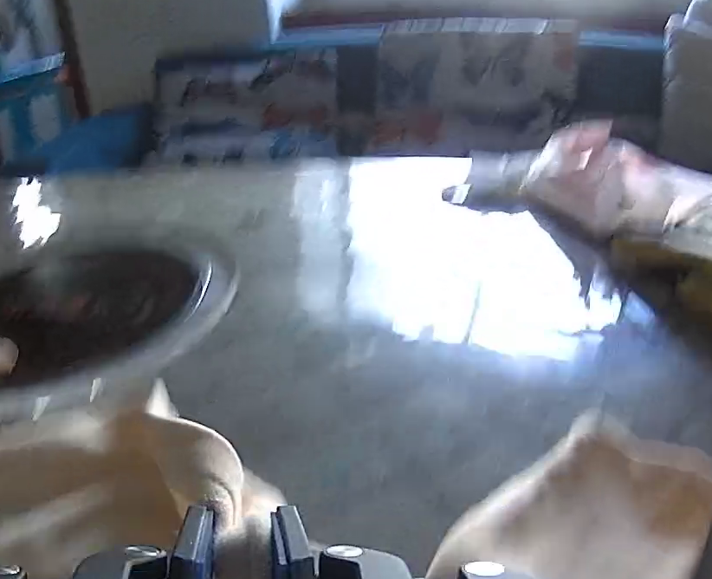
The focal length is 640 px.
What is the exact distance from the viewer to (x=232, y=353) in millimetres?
371

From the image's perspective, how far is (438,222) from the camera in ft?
1.765

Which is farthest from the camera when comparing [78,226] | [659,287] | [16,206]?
[16,206]

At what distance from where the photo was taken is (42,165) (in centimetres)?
157.6

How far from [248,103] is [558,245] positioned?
1.644 metres

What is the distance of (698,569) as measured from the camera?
20.9 centimetres

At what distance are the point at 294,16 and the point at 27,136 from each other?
196.6 centimetres

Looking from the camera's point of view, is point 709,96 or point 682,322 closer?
point 682,322

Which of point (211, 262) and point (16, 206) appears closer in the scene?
point (211, 262)

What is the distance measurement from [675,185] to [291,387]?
14.70 inches

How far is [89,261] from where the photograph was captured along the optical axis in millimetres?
527

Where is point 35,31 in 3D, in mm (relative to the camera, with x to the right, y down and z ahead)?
(-2126, -1873, 3845)

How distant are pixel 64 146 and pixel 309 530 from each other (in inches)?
67.41

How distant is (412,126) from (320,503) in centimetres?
173.9

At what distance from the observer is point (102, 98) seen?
2305 millimetres

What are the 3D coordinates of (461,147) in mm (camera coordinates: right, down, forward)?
(314, -413, 1843)

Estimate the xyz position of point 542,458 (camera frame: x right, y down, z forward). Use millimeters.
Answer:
(86, 73, 276)

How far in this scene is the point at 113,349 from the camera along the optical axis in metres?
0.385

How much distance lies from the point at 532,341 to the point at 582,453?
14.1 centimetres

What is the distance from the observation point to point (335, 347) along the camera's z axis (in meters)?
0.369

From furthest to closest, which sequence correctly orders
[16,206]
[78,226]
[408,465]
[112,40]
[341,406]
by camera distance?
[112,40]
[16,206]
[78,226]
[341,406]
[408,465]

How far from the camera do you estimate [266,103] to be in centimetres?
195.5

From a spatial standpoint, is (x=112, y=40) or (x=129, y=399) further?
(x=112, y=40)
